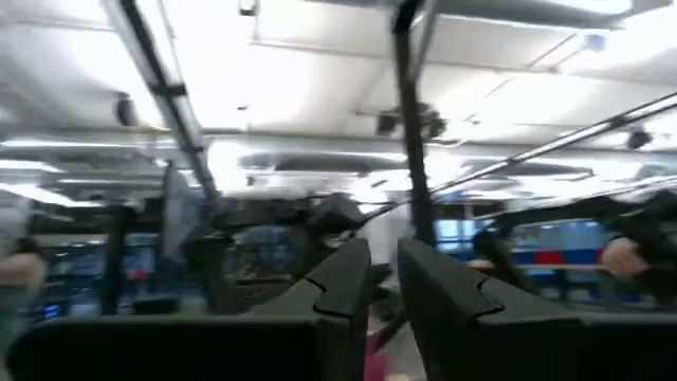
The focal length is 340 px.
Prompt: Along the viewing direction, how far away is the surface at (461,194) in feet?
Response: 14.3 feet

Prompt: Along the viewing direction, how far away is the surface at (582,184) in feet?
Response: 14.6 feet

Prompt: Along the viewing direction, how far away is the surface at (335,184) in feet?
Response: 14.8 feet

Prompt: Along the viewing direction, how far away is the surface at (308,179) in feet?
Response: 14.7 feet

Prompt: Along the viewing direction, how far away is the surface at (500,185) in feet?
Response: 14.4 feet

